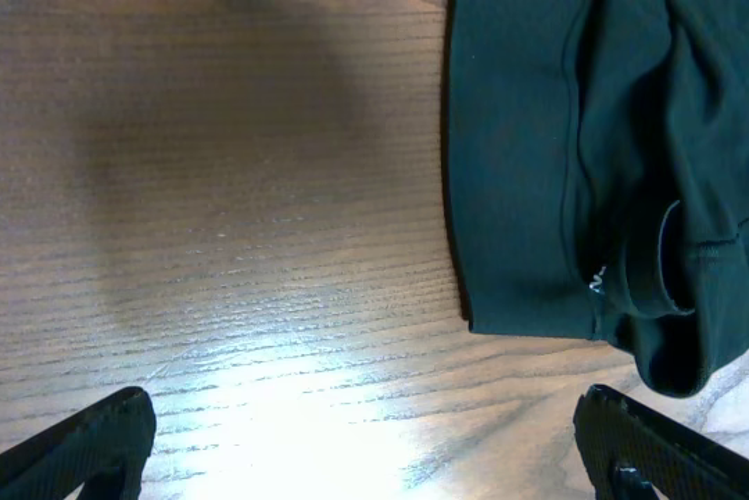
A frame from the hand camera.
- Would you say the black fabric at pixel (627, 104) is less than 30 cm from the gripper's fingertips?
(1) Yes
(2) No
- 1
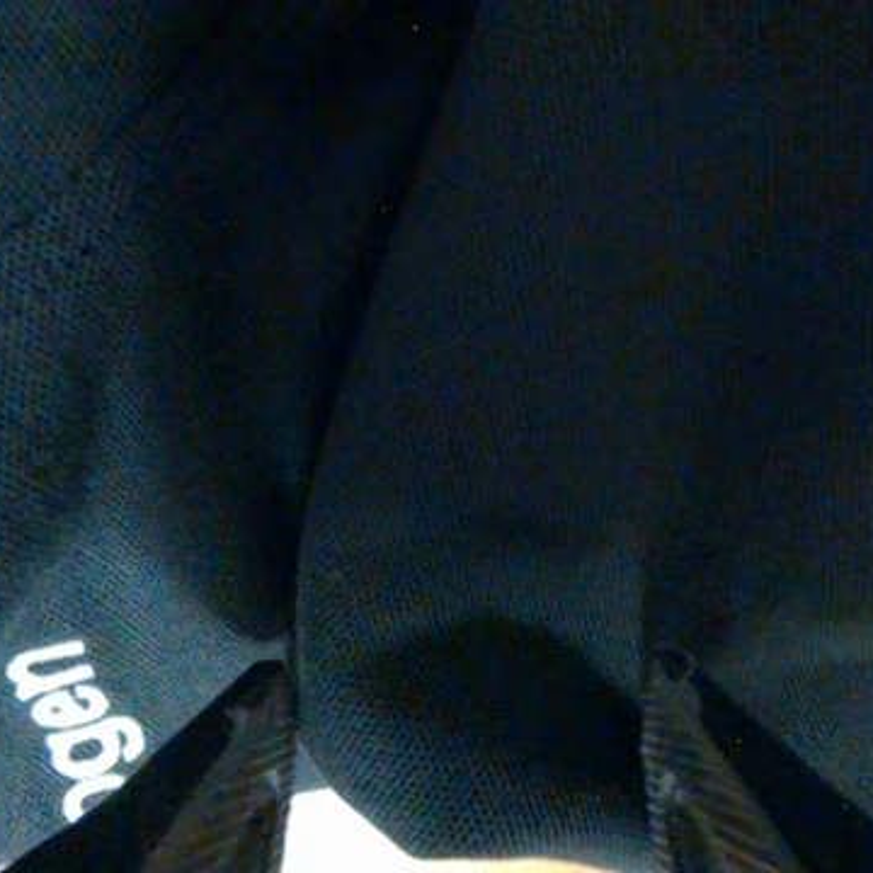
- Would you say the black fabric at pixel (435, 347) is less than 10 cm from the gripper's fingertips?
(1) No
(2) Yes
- 2
